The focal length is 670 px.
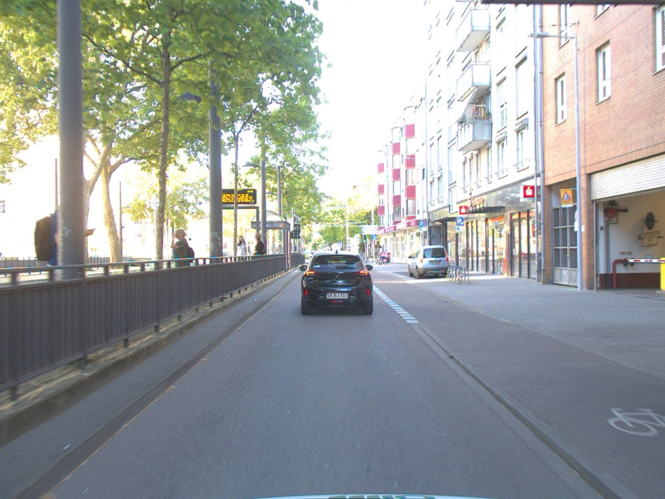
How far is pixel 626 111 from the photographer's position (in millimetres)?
20396

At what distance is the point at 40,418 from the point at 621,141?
64.9 ft

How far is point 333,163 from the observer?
4343cm

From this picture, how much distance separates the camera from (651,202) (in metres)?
23.9

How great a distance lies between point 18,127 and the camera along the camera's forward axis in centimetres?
4339

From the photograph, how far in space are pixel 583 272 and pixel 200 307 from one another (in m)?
15.9

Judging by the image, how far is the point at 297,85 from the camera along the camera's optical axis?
472 inches

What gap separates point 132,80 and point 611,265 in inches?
733

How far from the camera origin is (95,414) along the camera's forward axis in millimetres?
5821

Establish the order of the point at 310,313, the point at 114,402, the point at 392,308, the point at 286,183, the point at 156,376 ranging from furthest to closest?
the point at 286,183 → the point at 392,308 → the point at 310,313 → the point at 156,376 → the point at 114,402

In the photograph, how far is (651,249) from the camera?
78.4ft

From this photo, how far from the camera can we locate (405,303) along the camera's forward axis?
2017 cm

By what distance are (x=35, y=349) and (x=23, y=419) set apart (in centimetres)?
68

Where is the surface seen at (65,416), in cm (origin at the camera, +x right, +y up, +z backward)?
(-224, -133, -569)

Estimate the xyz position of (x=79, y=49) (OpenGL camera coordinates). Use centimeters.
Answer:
(-261, 197, -698)

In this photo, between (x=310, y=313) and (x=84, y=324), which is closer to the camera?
(x=84, y=324)

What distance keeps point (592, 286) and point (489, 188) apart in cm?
1387

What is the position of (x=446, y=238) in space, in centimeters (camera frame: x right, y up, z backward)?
(903, 87, -5298)

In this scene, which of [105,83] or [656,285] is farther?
[656,285]

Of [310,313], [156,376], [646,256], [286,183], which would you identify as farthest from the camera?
[286,183]

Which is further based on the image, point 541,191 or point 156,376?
point 541,191

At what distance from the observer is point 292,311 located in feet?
57.8

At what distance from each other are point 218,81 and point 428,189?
46.8m
